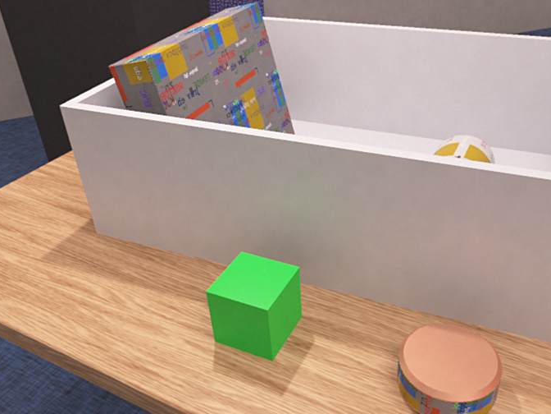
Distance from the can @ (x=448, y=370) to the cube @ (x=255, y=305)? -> Roughly 6.7 inches
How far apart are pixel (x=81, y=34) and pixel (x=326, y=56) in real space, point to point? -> Roughly 38.2 inches
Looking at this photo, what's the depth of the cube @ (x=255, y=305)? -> Roughly 19.3 inches
